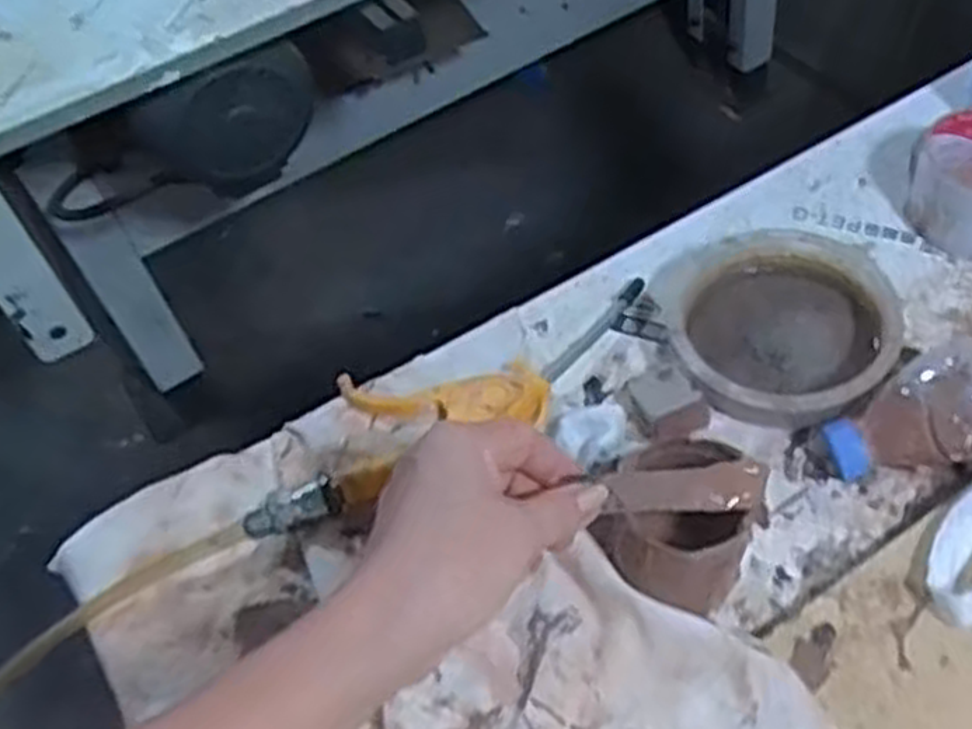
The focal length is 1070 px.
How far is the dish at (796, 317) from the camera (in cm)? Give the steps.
Edges: (668, 326), (904, 326)
Actual size ≈ 13.4 cm
Size in pixels = 904 - 668 = 236 px
Distance = focal length × actual size / size in pixels = 1070 × 13.4 / 236 = 60.8 cm
